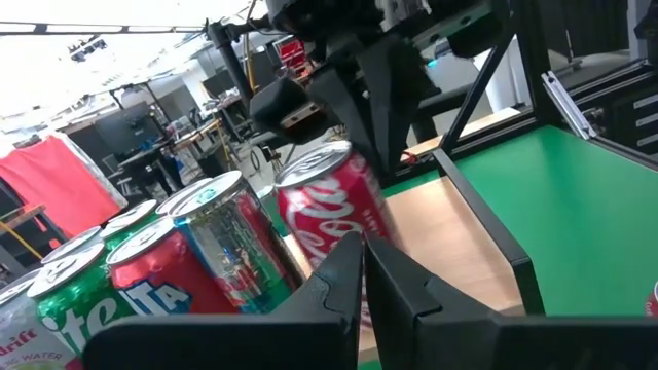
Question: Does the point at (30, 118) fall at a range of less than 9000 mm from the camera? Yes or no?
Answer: yes

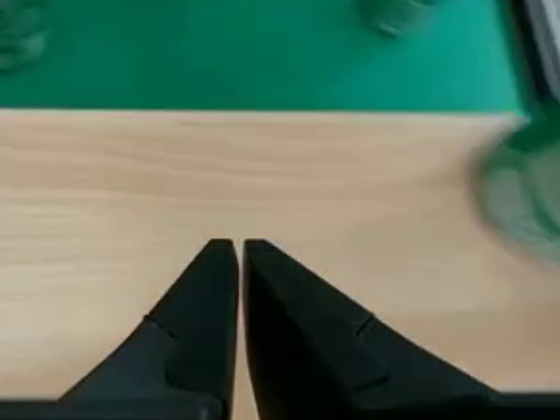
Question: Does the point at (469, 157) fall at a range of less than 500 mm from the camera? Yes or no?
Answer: yes

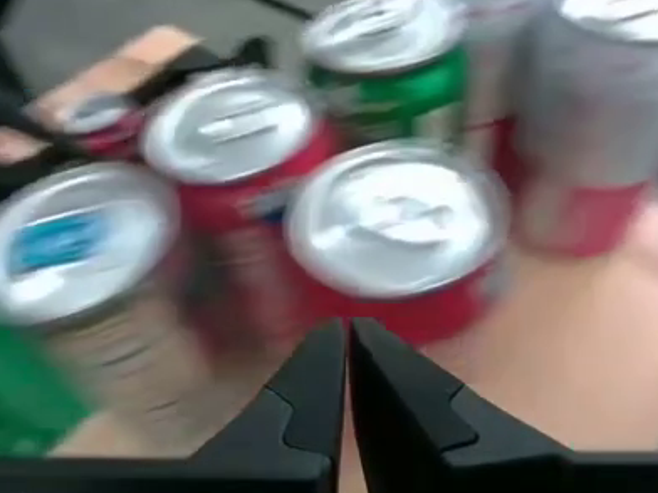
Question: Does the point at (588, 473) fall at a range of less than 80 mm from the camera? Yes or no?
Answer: yes

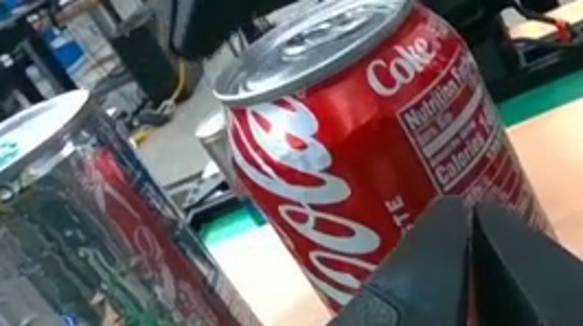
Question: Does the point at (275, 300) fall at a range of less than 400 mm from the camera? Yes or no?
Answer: yes

